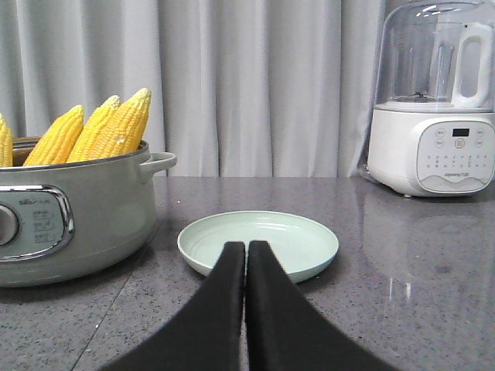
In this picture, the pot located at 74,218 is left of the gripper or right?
Left.
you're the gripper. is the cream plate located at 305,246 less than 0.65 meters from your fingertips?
Yes.
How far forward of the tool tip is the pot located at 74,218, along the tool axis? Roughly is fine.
0.25 meters.
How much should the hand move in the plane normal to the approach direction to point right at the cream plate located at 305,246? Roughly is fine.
Right by 0.08 meters / down by 0.20 meters.
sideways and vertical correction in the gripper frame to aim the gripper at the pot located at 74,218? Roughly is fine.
Left by 0.17 meters / down by 0.11 meters.
